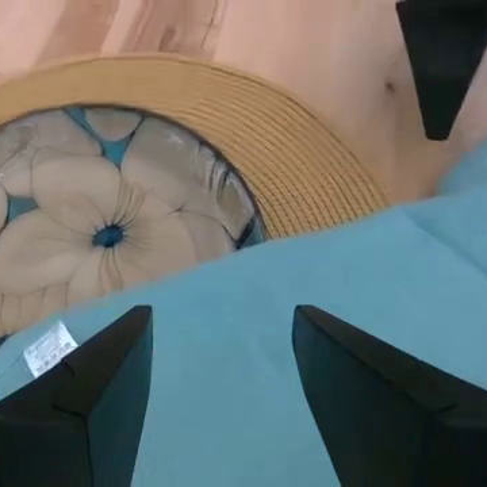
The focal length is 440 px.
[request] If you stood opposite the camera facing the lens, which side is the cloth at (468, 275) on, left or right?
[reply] Left
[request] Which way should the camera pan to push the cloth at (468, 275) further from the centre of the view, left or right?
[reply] Left
